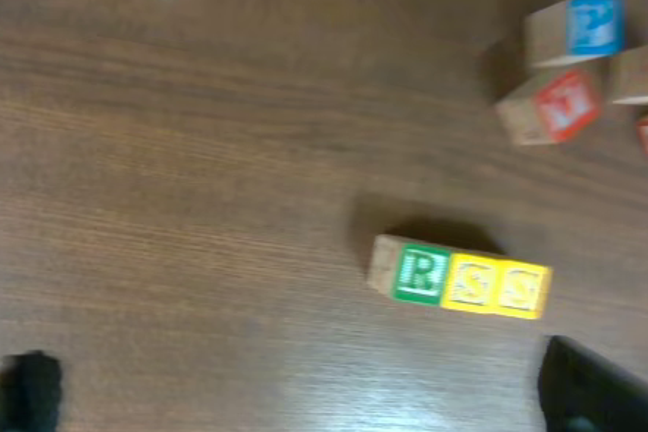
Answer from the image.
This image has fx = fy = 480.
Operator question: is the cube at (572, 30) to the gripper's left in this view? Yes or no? no
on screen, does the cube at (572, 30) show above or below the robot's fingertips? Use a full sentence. In the photo, the cube at (572, 30) is above the robot's fingertips.
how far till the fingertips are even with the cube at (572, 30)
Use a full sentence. In the pointing direction, the distance still to close between the jaws and the cube at (572, 30) is 20.2 cm.
